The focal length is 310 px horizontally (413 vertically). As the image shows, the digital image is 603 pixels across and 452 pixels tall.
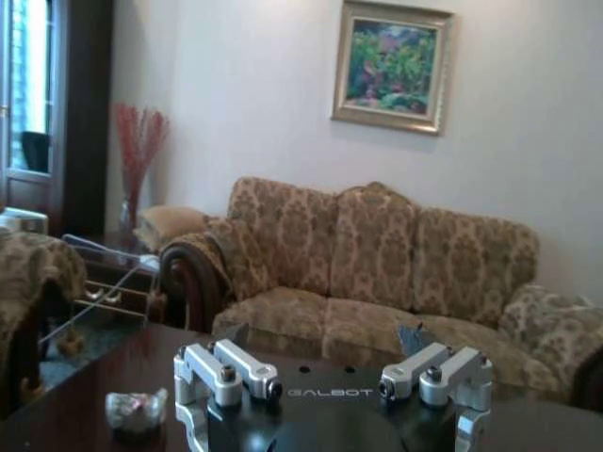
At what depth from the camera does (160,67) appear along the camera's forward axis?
240.9cm

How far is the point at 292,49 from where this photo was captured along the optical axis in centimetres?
230.7

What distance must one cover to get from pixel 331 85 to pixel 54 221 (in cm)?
209.4

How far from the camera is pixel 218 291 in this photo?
1541 mm

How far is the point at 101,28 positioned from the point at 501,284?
3.103 meters

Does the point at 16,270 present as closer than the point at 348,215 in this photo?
Yes

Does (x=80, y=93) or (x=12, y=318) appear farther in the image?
(x=80, y=93)

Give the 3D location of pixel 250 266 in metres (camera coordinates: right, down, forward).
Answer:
(-0.303, 0.156, 1.696)

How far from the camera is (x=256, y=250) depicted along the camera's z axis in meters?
1.837

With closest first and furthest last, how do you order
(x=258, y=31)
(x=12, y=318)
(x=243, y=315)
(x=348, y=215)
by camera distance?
(x=12, y=318), (x=243, y=315), (x=348, y=215), (x=258, y=31)

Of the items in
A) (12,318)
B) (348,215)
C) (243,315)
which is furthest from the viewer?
(348,215)

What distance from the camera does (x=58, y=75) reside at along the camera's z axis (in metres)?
2.038

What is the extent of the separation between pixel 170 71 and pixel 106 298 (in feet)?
4.705

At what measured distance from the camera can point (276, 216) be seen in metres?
2.055

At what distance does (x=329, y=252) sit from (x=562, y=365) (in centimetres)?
124.0

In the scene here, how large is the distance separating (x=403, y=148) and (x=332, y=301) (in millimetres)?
1046

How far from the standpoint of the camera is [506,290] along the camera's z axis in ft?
6.185

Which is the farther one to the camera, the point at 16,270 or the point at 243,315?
the point at 243,315

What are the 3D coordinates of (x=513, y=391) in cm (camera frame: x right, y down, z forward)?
(89.4, 52.4, 130.6)

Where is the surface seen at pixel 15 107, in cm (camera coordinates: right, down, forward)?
(-202.6, -63.4, 213.5)

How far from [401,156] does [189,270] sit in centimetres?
159.7

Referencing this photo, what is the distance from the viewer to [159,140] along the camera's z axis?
2382mm

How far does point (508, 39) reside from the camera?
216.2 cm
